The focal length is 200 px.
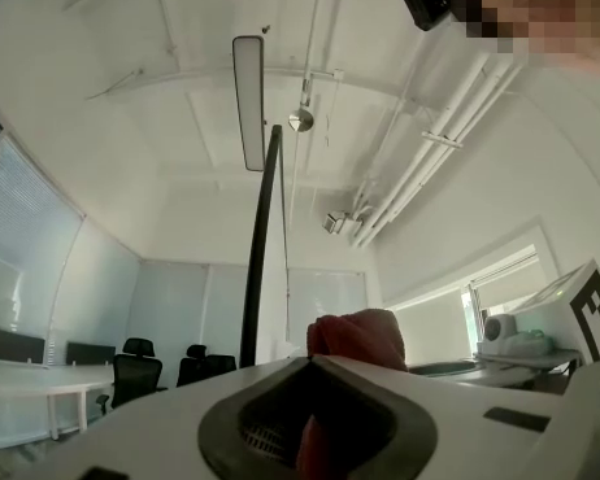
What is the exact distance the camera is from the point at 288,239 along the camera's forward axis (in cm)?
301.8

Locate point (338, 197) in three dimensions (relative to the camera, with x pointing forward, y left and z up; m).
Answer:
(3.486, -0.685, 0.770)

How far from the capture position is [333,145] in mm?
2506

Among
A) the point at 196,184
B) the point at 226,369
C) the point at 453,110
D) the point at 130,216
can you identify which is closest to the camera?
the point at 453,110

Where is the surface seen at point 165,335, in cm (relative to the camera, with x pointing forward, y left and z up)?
(221.4, 187.4, -127.0)

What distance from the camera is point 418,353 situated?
1.913 meters

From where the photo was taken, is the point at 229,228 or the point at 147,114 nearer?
the point at 147,114

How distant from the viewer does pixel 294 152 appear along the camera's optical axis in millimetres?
2655

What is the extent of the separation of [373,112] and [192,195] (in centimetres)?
304.3

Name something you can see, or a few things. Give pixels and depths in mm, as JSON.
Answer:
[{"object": "cloth", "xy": [356, 336], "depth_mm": 106}]

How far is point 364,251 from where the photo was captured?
3101mm

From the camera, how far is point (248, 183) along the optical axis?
10.381 feet

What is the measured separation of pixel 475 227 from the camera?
132.1 cm

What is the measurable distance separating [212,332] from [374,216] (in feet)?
8.669

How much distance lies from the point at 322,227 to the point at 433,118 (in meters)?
2.133

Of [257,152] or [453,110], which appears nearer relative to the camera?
[453,110]

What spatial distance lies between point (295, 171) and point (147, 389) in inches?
109.03

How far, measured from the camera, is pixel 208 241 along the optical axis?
9.396 feet
